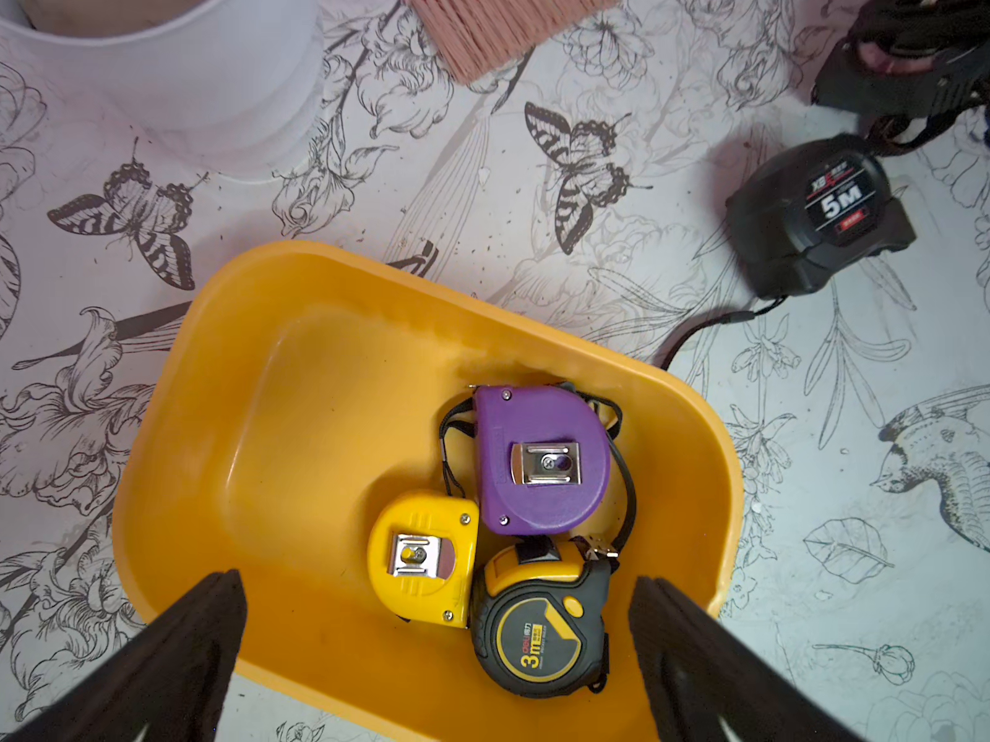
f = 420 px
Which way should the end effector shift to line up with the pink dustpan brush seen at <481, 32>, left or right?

right

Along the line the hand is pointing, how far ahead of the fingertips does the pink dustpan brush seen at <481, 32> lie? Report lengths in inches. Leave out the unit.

9.4

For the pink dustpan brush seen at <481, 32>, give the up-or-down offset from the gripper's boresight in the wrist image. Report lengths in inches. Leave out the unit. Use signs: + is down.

-5.5

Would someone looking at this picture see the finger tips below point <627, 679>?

no

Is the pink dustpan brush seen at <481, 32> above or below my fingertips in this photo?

above

